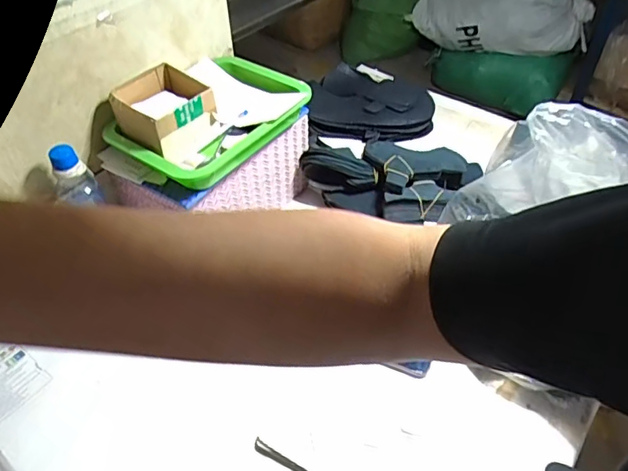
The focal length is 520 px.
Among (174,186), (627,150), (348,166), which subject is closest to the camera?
(627,150)

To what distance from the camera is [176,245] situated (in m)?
0.218

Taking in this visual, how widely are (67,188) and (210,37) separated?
1.091 ft

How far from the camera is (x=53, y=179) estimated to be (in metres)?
0.705

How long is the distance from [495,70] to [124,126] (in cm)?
232.8

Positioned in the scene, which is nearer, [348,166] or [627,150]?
[627,150]

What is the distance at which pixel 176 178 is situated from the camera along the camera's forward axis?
2.176ft

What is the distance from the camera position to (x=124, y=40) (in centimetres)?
71.2

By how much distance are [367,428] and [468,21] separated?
2401 mm

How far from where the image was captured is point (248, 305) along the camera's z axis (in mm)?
237

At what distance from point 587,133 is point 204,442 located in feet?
1.803

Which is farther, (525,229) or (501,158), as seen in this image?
(501,158)

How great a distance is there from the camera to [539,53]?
237.9cm

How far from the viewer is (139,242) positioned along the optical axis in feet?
0.693

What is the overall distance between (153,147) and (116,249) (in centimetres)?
52.6

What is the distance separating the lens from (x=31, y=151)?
0.674 metres

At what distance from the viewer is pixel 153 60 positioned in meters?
0.763

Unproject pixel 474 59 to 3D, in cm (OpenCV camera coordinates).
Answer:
(81.6, -89.1, 264.4)

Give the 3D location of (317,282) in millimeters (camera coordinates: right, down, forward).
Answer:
(2, 22, 242)

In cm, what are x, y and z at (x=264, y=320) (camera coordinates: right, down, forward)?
(-2.3, 4.0, 24.5)

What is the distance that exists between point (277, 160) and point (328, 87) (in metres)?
0.340

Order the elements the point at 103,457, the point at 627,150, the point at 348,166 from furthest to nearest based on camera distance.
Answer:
the point at 348,166 → the point at 103,457 → the point at 627,150

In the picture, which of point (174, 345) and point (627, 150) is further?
point (627, 150)
